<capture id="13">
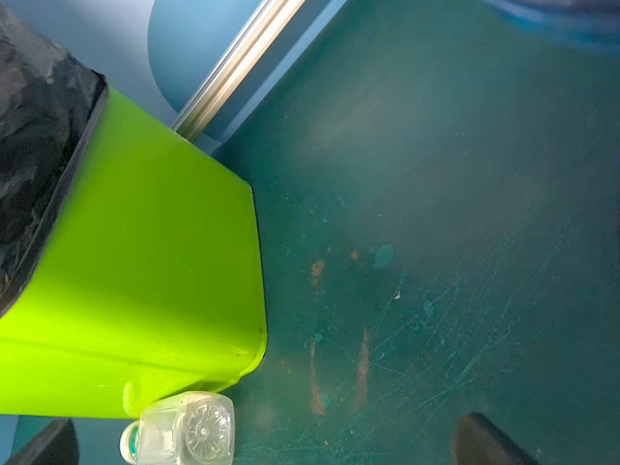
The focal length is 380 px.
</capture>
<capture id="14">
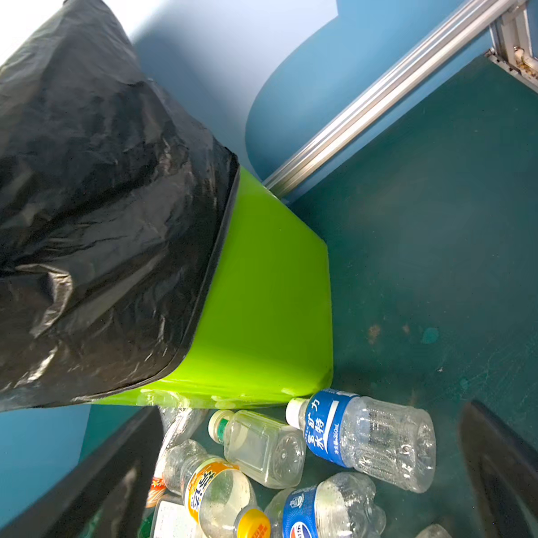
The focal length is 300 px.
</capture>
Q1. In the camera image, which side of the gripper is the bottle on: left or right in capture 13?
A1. left

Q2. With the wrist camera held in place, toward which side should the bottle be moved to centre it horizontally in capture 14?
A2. left

